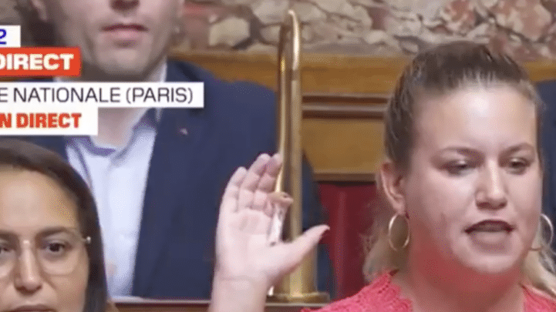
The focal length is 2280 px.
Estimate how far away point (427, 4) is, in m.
3.411
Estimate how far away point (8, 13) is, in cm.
323.7
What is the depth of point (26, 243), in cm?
246.9
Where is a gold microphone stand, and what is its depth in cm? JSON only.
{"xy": [292, 162], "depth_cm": 289.2}
